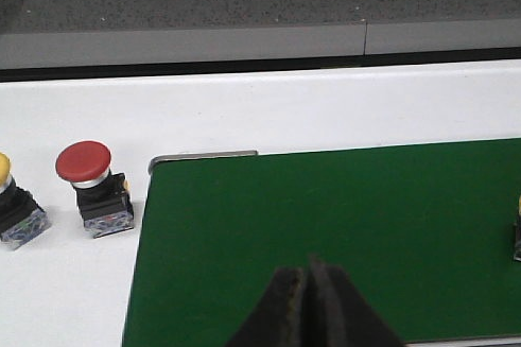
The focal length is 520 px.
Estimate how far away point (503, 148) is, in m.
0.379
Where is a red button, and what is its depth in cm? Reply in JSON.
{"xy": [83, 161], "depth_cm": 37.4}
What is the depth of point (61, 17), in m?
0.497
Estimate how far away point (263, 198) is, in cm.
35.6
